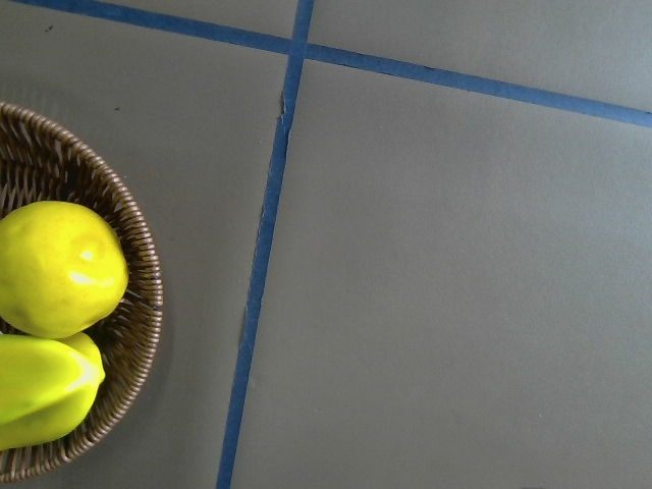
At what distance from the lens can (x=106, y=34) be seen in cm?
30.3

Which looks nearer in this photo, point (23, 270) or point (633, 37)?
point (23, 270)

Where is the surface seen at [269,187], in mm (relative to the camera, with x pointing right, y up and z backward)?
(-39, 37, -319)

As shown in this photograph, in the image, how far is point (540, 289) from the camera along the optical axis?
1.098 ft

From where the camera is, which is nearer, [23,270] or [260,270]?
[23,270]

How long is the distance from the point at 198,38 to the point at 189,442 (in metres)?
0.276

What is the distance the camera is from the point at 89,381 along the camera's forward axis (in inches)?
10.62

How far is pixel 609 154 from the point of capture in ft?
1.071

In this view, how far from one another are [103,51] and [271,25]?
0.110 meters

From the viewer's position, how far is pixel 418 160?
321mm

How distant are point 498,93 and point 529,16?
5.4 cm

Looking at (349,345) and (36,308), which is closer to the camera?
(36,308)

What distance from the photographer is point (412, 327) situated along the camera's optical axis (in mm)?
333

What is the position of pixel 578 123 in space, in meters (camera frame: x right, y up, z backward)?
(0.172, 0.082, -0.323)

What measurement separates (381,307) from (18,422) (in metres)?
0.227

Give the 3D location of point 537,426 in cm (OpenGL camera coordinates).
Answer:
(15.4, -13.4, -34.5)

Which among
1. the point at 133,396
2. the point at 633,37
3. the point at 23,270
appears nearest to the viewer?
the point at 23,270

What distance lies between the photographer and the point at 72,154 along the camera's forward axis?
0.272 m

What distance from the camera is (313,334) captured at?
1.083 ft

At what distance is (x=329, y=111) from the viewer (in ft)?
1.034

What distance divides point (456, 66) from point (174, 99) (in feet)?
0.619

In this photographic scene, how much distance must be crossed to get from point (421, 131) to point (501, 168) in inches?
2.42

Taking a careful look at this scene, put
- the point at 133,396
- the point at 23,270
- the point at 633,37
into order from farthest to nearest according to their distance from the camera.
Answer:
the point at 633,37
the point at 133,396
the point at 23,270
